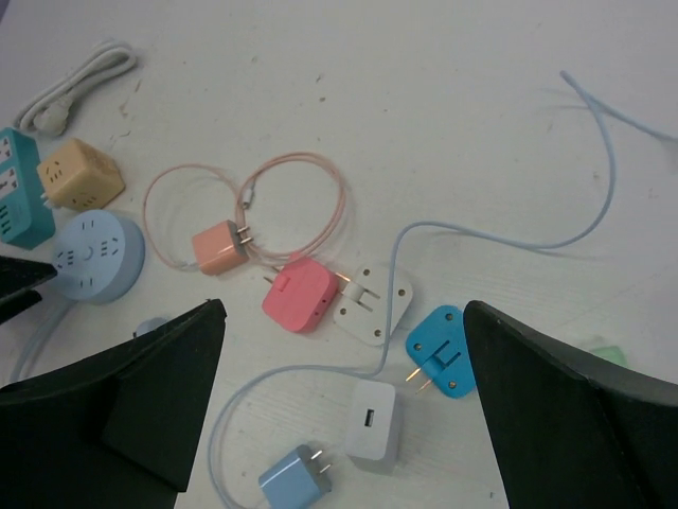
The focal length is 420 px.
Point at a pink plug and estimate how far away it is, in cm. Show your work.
Position in the image: (298, 301)
Opposite edges: (281, 326), (318, 263)
Apparent size = √((318 − 281)² + (326 − 263)²) = 73 px
Actual size ≈ 6.5 cm
Depth = focal length × actual size / apparent size = 420 × 6.5 / 73 = 37.4 cm
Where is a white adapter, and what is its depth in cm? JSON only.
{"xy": [375, 416], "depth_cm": 29.5}
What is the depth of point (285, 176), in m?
0.431
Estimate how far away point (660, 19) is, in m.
0.366
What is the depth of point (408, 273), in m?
0.374
